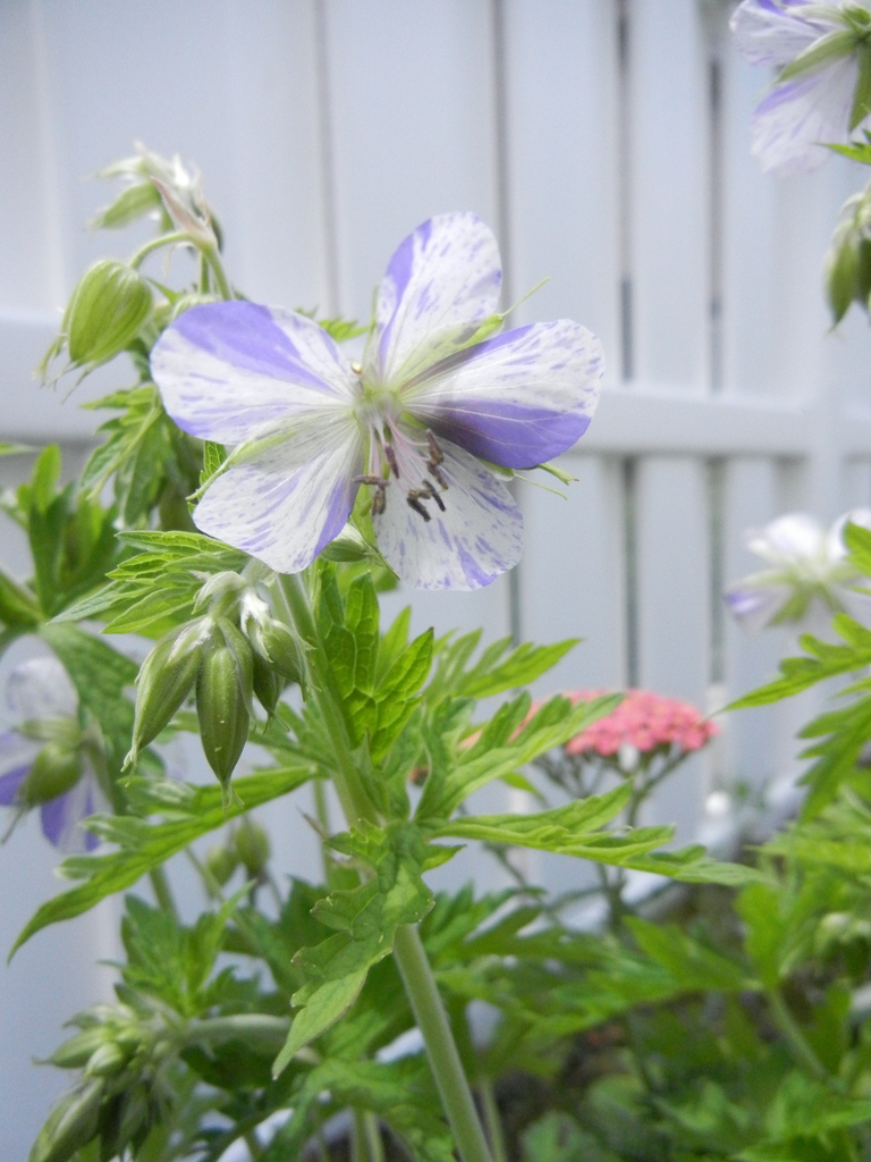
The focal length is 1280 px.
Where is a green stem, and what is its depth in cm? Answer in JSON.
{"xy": [327, 705], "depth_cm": 12.3}
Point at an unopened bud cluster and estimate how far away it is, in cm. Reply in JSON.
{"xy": [216, 671], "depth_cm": 10.8}
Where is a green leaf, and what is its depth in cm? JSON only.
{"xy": [597, 842], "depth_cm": 12.4}
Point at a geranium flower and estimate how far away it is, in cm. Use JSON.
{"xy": [381, 415], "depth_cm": 11.4}
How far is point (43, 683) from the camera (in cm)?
16.8
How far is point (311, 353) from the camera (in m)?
0.107
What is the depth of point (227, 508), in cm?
10.5
